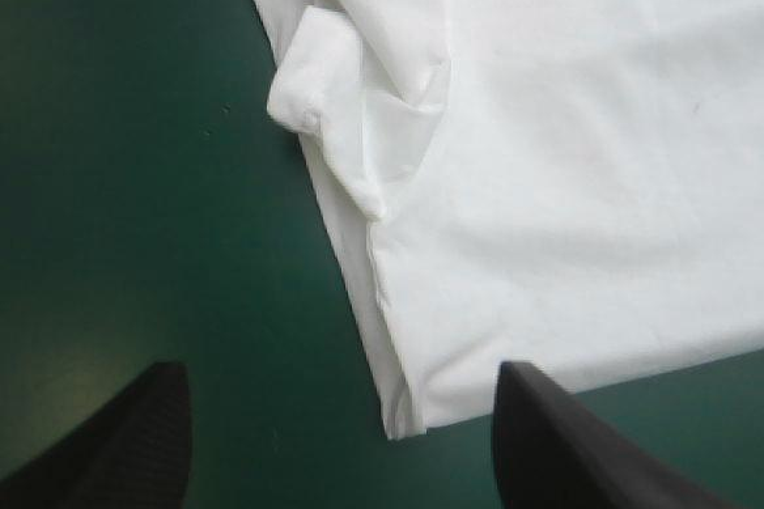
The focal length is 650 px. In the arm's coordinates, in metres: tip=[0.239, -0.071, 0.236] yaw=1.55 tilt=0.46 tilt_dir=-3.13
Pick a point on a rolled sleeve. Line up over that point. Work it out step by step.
Rolled sleeve: pixel (313, 80)
Going straight down, the gripper lands at: (351, 345)
Offset right in the image ≈ -0.012 m
Offset up in the image ≈ 0.105 m
Image right, in the arm's axes = (cos(yaw), sin(yaw)) = (cos(1.55), sin(1.55)) = (0.021, 1.000)
Image up, in the arm's axes = (-sin(yaw), cos(yaw)) = (-1.000, 0.021)
Move = offset right * image right + offset up * image up = -0.012 * (0.021, 1.000) + 0.105 * (-1.000, 0.021) = (-0.105, -0.010) m
Goal = tip + move = (0.239, -0.071) + (-0.105, -0.010) = (0.134, -0.081) m
Length of the move = sqrt((-0.105)^2 + (-0.010)^2) = 0.105 m
Lined up already (within 0.02 m)? 0.105 >= 0.02, so no
